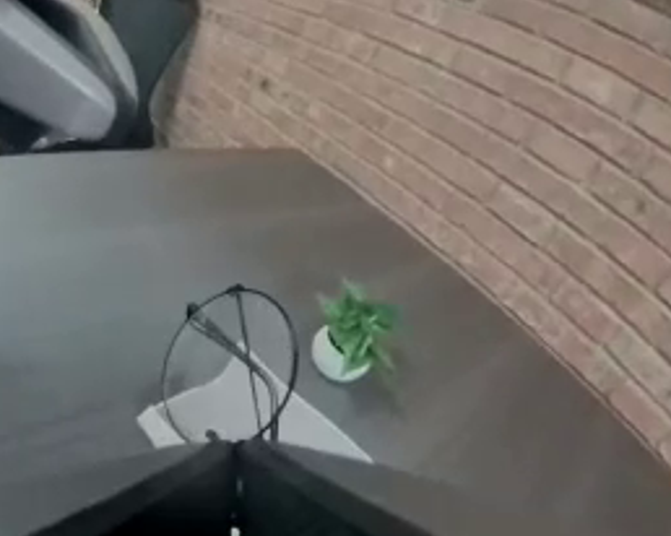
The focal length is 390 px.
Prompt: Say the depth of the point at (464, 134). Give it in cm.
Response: Approximately 69.2cm.

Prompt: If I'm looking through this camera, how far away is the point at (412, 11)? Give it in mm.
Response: The depth is 699mm.

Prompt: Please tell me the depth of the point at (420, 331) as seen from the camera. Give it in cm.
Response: 54.0cm or so.

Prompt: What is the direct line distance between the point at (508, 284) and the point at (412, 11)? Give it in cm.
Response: Somewhere around 54.0cm.

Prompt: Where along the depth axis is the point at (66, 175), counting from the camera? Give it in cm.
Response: Around 49.0cm.

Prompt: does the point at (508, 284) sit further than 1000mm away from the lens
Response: No.

